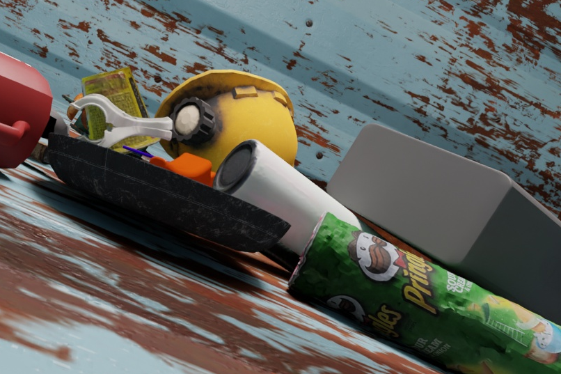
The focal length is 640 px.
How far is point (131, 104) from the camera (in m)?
0.81
